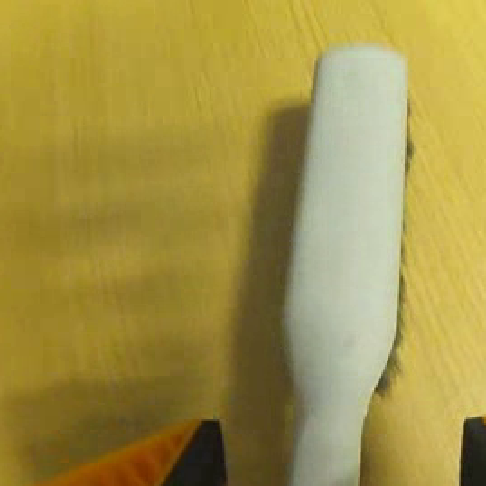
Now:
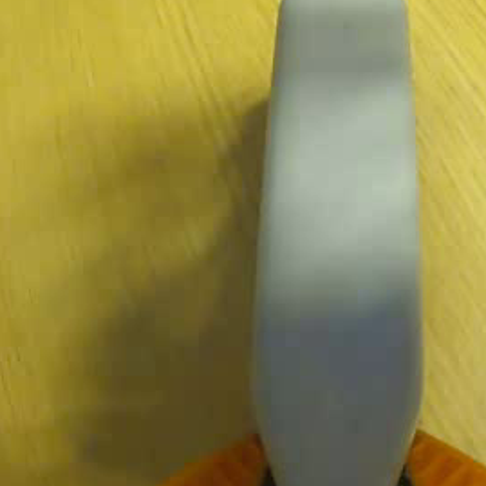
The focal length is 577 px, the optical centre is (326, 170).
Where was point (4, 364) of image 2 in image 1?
[78, 128]
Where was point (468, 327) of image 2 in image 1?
[451, 122]
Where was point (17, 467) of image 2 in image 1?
[64, 209]
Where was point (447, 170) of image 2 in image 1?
[446, 32]
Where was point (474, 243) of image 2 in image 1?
[460, 74]
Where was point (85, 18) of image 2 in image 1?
out of view
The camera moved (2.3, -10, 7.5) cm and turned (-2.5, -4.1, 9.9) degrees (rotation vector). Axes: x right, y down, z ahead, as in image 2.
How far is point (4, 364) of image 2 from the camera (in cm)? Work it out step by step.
Match in image 1: (78, 128)
Lens distortion: too large to triangulate
Depth ≈ 18.8 cm
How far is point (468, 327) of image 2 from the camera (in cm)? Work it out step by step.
Match in image 1: (451, 122)
Lens distortion: too large to triangulate
Depth ≈ 16.8 cm
